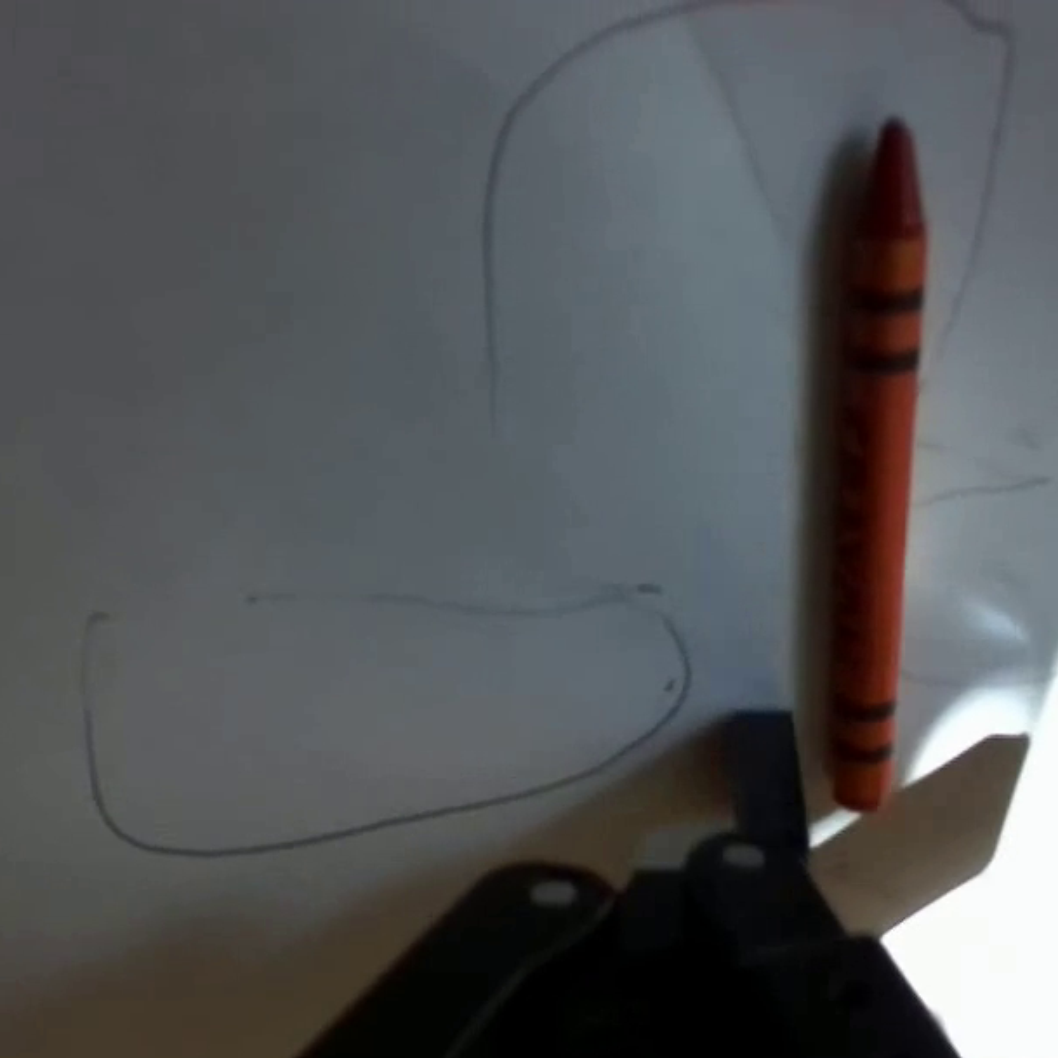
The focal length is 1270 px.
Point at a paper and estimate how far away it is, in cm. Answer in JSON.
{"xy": [204, 379], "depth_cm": 13.0}
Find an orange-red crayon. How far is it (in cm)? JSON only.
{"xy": [885, 297], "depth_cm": 13.6}
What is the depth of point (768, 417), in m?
0.144
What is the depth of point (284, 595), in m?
0.143
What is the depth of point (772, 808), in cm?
13.9
